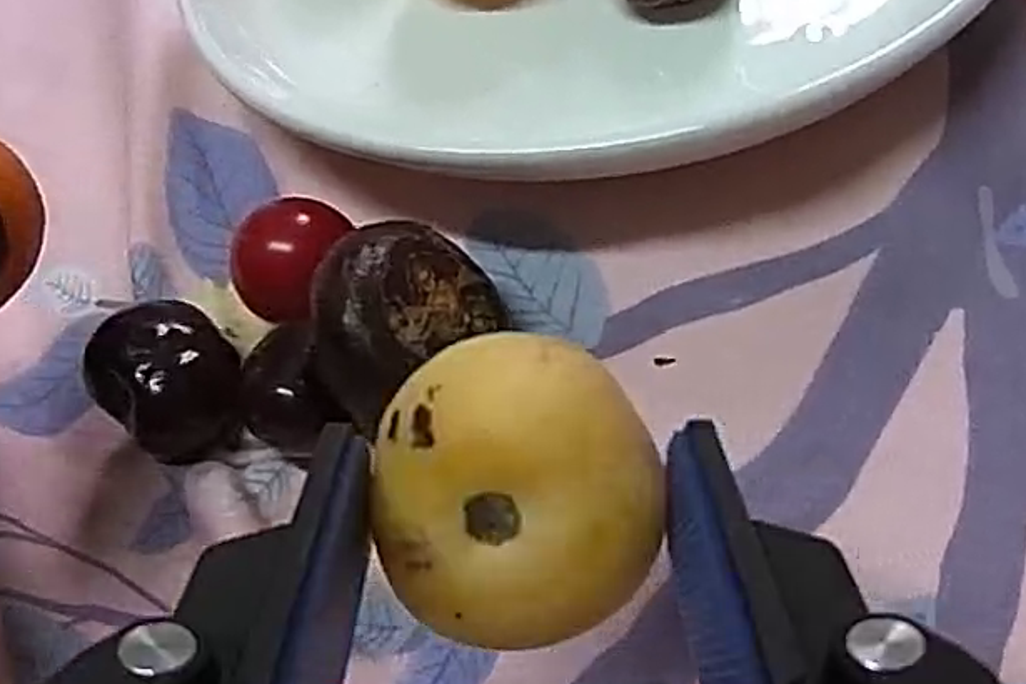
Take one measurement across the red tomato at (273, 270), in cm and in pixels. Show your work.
Actual span ≈ 2.8 cm
Edges: (252, 312), (310, 199)
Apparent span = √((310 − 252)² + (312 − 199)²) = 127 px
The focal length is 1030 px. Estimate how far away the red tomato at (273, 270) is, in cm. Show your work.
Depth = focal length × actual span ÷ apparent span = 1030 × 2.8 ÷ 127 = 22.7 cm
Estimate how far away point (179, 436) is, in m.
0.21
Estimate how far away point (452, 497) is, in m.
0.11
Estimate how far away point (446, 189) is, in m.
0.25
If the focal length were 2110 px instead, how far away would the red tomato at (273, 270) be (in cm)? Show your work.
Depth = focal length × actual span ÷ apparent span = 2110 × 2.8 ÷ 127 = 46.5 cm
